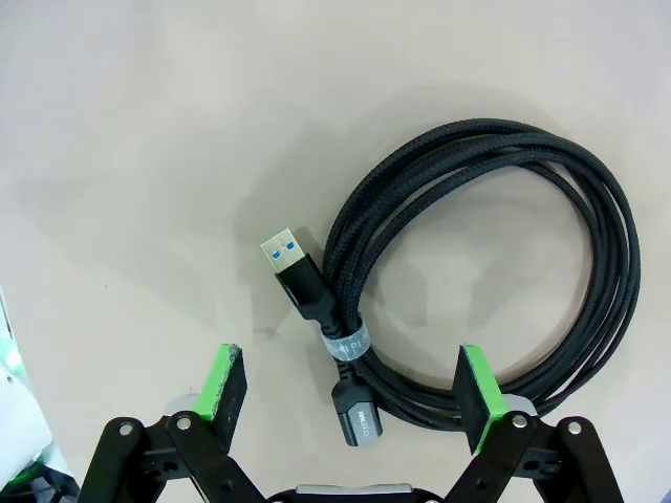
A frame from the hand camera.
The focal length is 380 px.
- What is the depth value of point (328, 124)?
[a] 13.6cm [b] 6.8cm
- [a]
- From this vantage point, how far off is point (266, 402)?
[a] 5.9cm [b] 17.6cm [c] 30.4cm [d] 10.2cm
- [b]
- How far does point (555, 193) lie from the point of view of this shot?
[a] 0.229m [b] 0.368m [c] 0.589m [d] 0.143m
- [d]
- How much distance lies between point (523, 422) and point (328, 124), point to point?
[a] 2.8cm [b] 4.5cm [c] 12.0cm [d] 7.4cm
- [c]
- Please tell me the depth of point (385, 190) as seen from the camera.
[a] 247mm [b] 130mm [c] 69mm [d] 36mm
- [b]
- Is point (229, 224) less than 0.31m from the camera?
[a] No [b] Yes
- [b]
